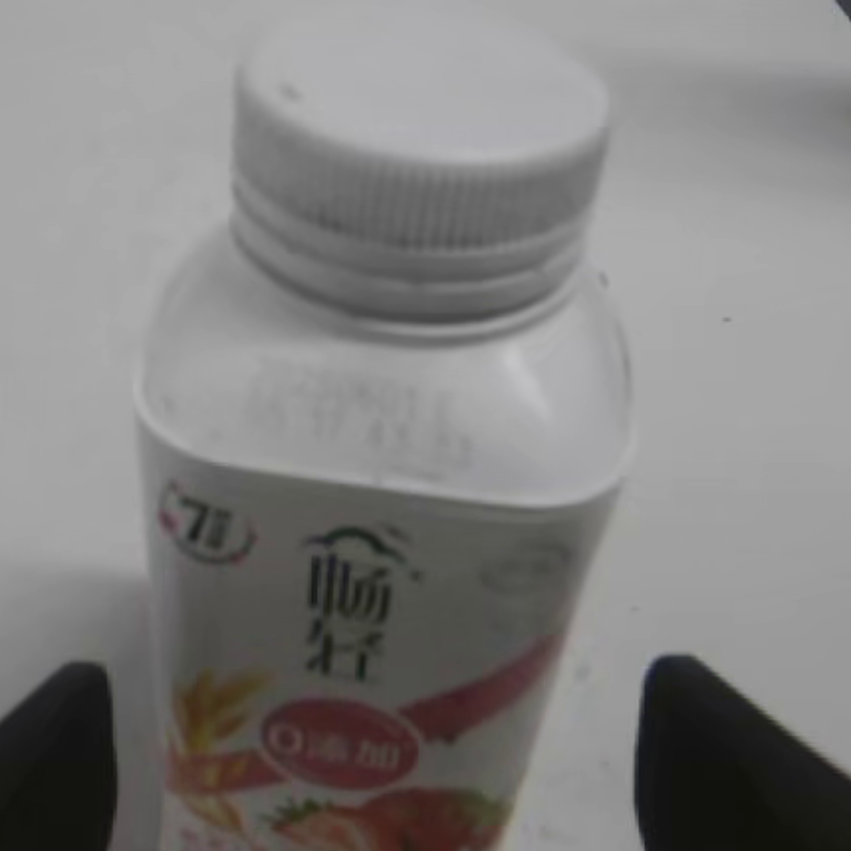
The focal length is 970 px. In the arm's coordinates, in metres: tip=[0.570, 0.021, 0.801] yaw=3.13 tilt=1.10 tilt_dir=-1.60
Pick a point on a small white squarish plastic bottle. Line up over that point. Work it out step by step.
Small white squarish plastic bottle: pixel (383, 596)
Spot straight below the gripper: (376, 739)
Error right in the picture ≈ 0.000 m
Error up in the picture ≈ 0.007 m
Picture right, in the arm's axes = (cos(yaw), sin(yaw)) = (cos(3.13), sin(3.13)) = (-1.000, 0.012)
Picture up, in the arm's axes = (-sin(yaw), cos(yaw)) = (-0.012, -1.000)
Move = error right × picture right + error up × picture up = 0.000 × (-1.000, 0.012) + 0.007 × (-0.012, -1.000) = (0.000, -0.007) m
New position = tip + move = (0.570, 0.021) + (0.000, -0.007) = (0.570, 0.014) m
Length of the move = √(0.000² + (-0.007)²) = 0.007 m
Lined up before the move (within 0.02 m)? 0.007 < 0.02, so yes
